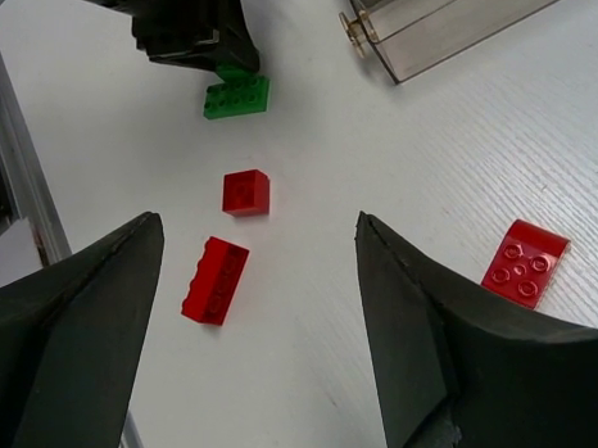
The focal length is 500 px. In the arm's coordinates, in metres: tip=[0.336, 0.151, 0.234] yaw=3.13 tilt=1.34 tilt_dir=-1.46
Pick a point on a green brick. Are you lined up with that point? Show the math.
Green brick: pixel (241, 98)
Where the gripper would land if lowered vertically: (423, 318)
Offset right in the picture: about -0.139 m
Offset up in the picture: about 0.198 m
Picture right, in the arm's axes = (cos(yaw), sin(yaw)) = (cos(3.13), sin(3.13)) = (-1.000, 0.012)
Picture up, in the arm's axes = (-sin(yaw), cos(yaw)) = (-0.012, -1.000)
Move = offset right * picture right + offset up * picture up = -0.139 * (-1.000, 0.012) + 0.198 * (-0.012, -1.000) = (0.137, -0.200) m
New position = tip + move = (0.336, 0.151) + (0.137, -0.200) = (0.473, -0.049) m
Distance to move = sqrt(0.137^2 + (-0.200)^2) = 0.242 m
Lined up (within 0.02 m)? 0.242 >= 0.02, so no
